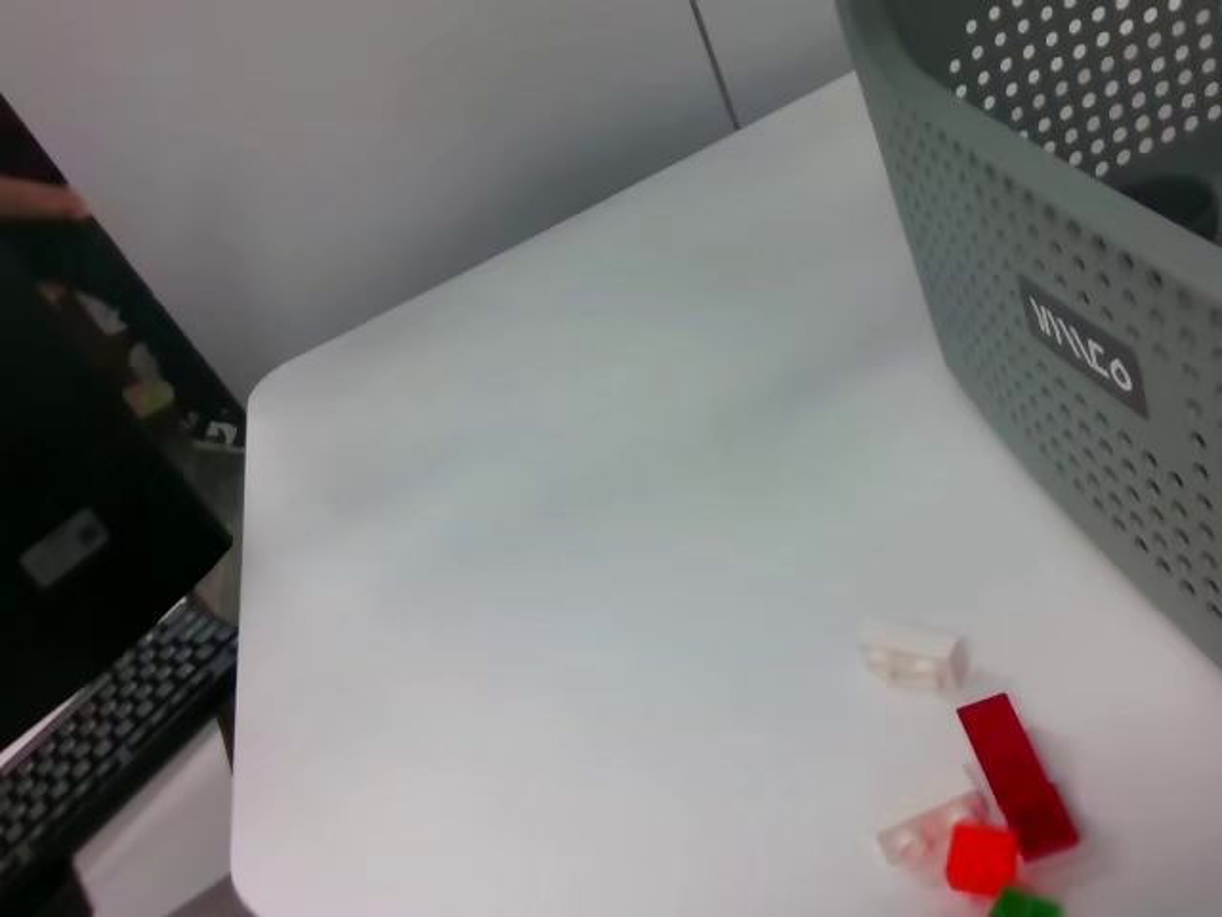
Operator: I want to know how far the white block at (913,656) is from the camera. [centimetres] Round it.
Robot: Roughly 36 centimetres from the viewpoint.
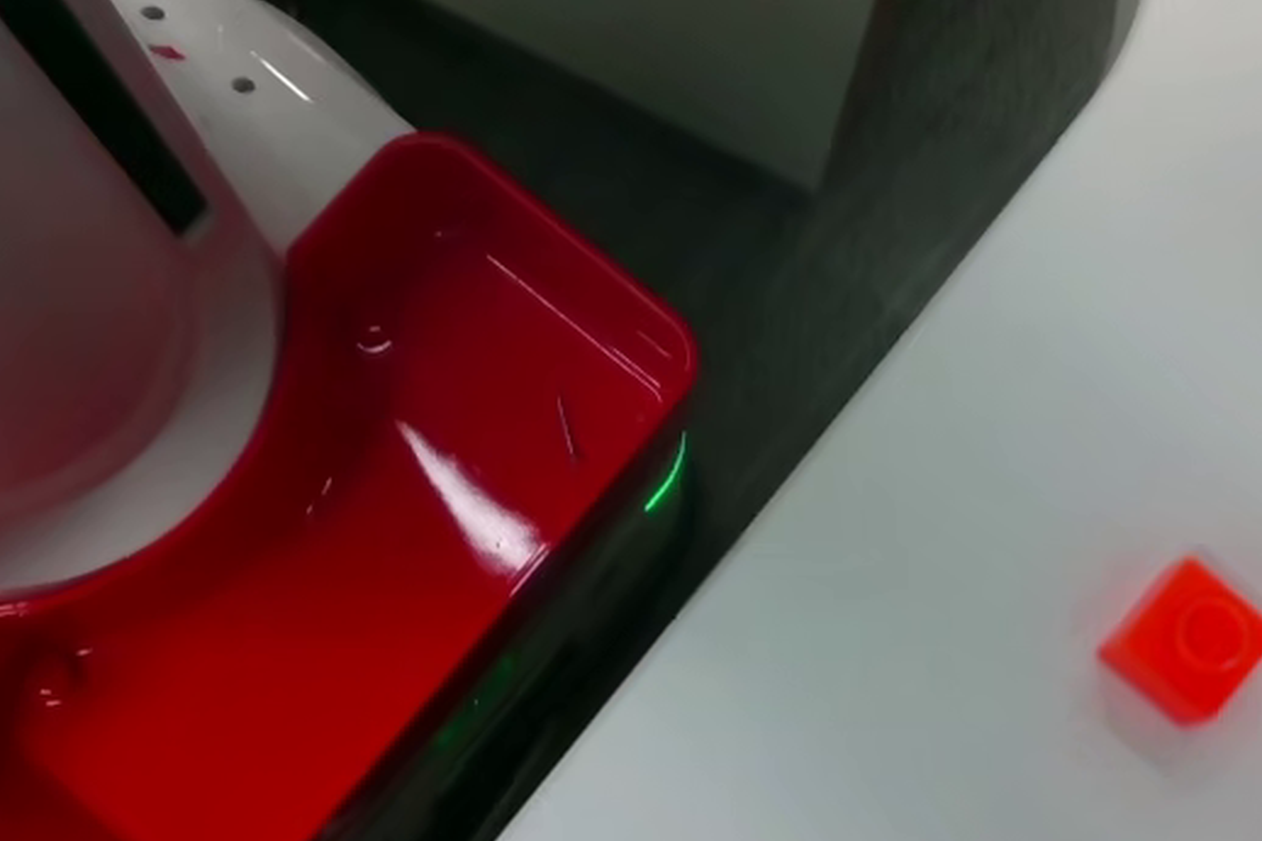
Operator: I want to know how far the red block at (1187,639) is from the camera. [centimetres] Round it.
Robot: Roughly 19 centimetres from the viewpoint.
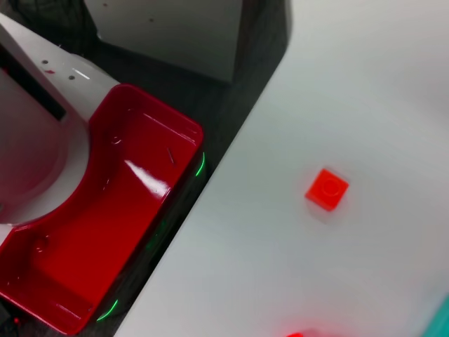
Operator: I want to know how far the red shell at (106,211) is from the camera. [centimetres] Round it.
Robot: Roughly 74 centimetres from the viewpoint.
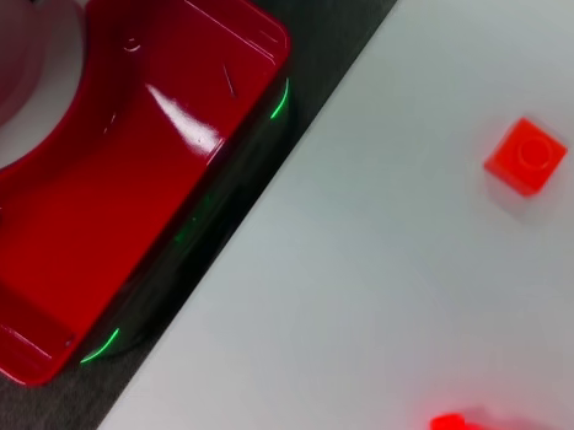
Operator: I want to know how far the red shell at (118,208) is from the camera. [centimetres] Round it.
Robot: Roughly 72 centimetres from the viewpoint.
